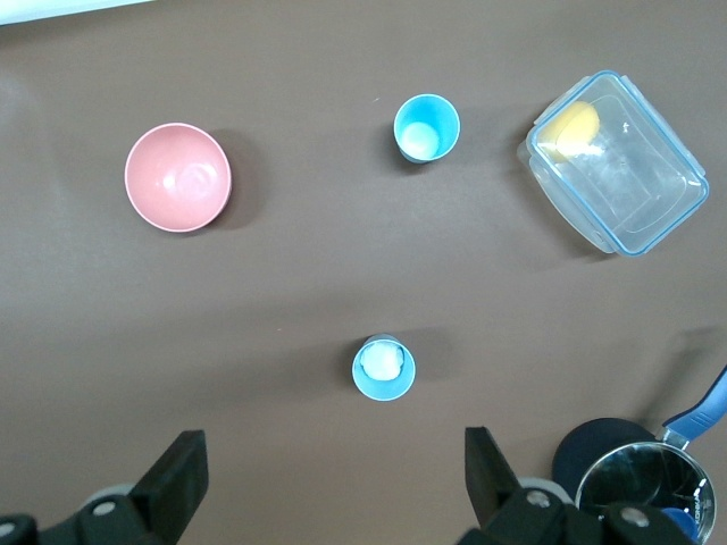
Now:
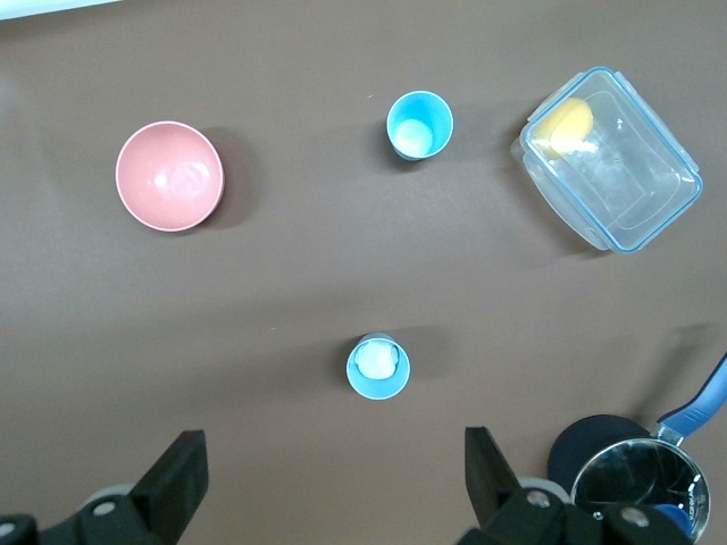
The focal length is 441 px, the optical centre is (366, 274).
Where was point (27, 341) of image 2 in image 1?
[35, 340]
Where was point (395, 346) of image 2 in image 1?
[401, 348]
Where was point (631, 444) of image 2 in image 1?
[636, 447]
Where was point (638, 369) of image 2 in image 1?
[644, 372]
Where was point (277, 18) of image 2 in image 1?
[285, 21]
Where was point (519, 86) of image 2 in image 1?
[526, 90]
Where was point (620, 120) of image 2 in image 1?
[627, 124]
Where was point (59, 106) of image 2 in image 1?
[69, 107]
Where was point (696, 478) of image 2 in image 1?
[702, 483]
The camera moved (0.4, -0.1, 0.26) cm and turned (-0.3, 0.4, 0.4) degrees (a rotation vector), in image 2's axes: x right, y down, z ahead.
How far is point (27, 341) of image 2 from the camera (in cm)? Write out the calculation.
Same point in image 1: (35, 340)
Lens distortion: small
Without the rotation = (35, 340) rotated by (0.3, -0.4, -0.4) degrees = (31, 340)
Parallax in x = 31 - 27 = 4 px, too small to triangulate
Depth ≈ 60.9 cm
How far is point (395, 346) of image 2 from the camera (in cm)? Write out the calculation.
Same point in image 1: (401, 348)
Lens distortion: small
Without the rotation = (401, 348) rotated by (0.3, -0.4, -0.4) degrees = (398, 345)
Parallax in x = 398 - 395 = 3 px, too small to triangulate
Depth ≈ 58.5 cm
